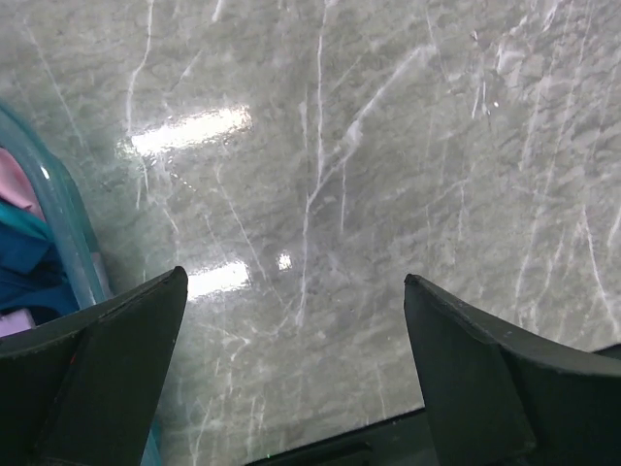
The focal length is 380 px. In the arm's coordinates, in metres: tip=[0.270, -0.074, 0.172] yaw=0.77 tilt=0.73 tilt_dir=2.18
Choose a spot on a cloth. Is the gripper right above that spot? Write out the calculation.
Cloth: at (16, 188)
Where the gripper would land: (276, 224)
Gap right in the picture ≈ -0.173 m
Gap up in the picture ≈ 0.031 m
Picture right, in the arm's axes = (cos(yaw), sin(yaw)) = (cos(0.77), sin(0.77)) = (0.718, 0.696)
Picture up, in the arm's axes = (-sin(yaw), cos(yaw)) = (-0.696, 0.718)
Move = gap right × picture right + gap up × picture up = -0.173 × (0.718, 0.696) + 0.031 × (-0.696, 0.718) = (-0.146, -0.098) m
Goal = tip + move = (0.270, -0.074) + (-0.146, -0.098) = (0.124, -0.172) m
Distance to move = √((-0.146)² + (-0.098)²) = 0.176 m
Lined up (within 0.02 m)? 0.176 ≥ 0.02, so no
